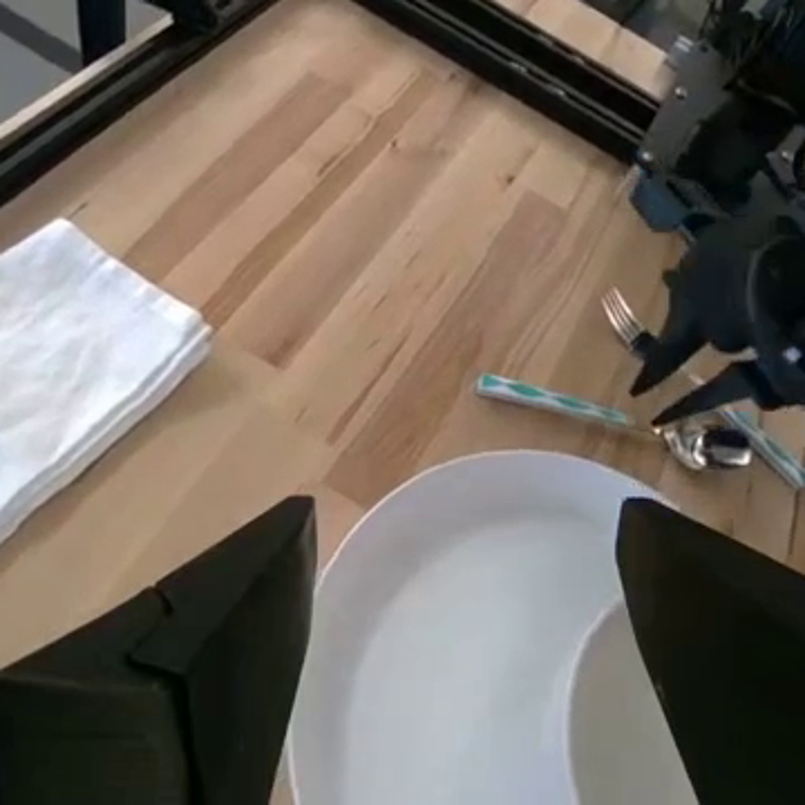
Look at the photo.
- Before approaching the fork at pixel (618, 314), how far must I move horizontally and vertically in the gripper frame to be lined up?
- Go 5.1 inches to the right and 2.2 inches down.
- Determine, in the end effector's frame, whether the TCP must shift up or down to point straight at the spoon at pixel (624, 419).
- The gripper should go down.
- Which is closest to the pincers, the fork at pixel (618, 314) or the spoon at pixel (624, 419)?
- Closest is the spoon.
